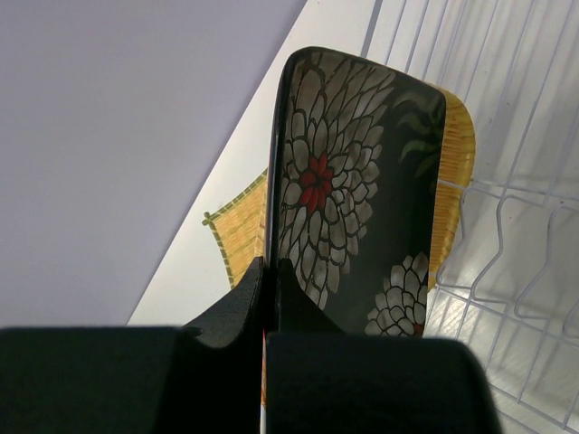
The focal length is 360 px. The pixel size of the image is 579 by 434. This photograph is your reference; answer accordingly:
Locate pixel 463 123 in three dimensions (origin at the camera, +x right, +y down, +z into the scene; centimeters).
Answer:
(15.4, -8.4, 30.8)

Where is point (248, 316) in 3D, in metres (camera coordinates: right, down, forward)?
(-0.009, 0.023, 0.083)

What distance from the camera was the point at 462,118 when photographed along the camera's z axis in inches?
12.08

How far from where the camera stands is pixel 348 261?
7.03 inches

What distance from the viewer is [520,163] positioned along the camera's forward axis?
0.321 metres

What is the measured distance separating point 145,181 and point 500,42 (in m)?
0.542

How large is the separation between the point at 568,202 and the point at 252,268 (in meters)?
0.301

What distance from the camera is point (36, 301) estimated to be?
2.178ft

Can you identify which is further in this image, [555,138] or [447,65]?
[447,65]

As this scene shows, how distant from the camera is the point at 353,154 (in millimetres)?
172

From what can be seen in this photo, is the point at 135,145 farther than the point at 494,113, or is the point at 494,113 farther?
the point at 135,145

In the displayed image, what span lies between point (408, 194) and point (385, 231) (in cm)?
2.8

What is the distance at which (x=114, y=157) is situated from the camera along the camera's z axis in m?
0.558

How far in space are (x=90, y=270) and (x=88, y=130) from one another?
30.0 centimetres

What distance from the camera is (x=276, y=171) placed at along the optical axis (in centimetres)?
13.5

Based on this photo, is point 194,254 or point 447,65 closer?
point 447,65

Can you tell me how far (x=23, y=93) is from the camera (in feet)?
1.452
